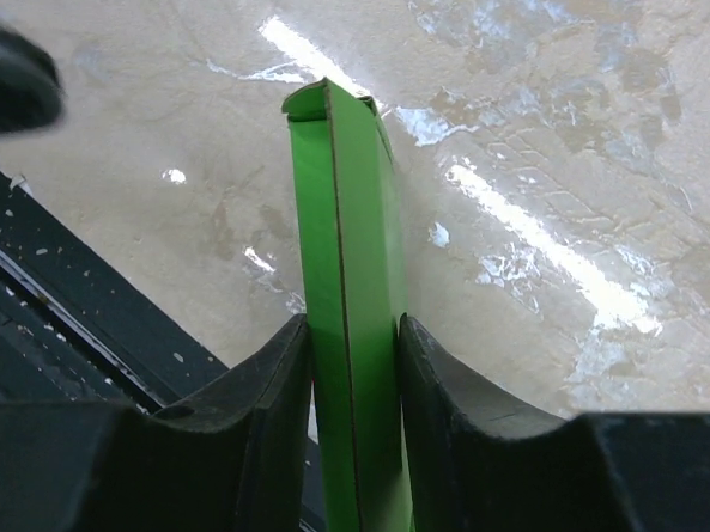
What's the camera-distance offset of point 84,175 beyond point 619,187 in m? Digits only.
=> 0.033
distance point 611,252 and point 619,187
[m] Digits only.
=> 0.027
which is nearer, point 384,311 or point 477,356
=> point 384,311
Report the depth value at point 450,413. [m] Digits only.
=> 0.073
how far away is point 611,252 from the camera in this shot
[m] Digits only.
=> 0.193
Would you say point 502,371 sits under 0.36 meters away from the camera? Write 1 for yes and 0 for no.
=> 1
